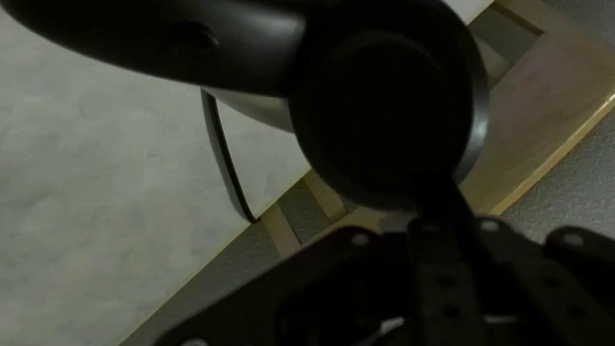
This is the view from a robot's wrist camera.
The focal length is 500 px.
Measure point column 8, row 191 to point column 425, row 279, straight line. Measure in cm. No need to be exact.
43 centimeters.
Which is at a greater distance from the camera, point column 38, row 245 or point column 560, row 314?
Point column 38, row 245.
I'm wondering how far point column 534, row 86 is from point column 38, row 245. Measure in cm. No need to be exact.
52 centimeters.
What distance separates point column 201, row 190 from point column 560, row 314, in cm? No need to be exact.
47 centimeters.
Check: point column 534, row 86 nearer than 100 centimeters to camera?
Yep.
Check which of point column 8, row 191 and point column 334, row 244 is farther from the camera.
Point column 8, row 191.
